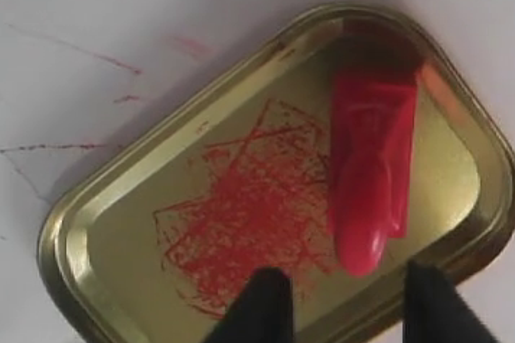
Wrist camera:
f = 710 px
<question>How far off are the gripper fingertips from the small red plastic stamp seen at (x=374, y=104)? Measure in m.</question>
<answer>0.07 m</answer>
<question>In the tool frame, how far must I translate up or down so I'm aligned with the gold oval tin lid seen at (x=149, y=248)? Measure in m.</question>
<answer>0.04 m down</answer>
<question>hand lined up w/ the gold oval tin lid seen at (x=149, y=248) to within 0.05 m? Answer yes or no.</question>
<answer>no</answer>
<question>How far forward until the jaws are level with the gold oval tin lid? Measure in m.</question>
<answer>0.09 m</answer>
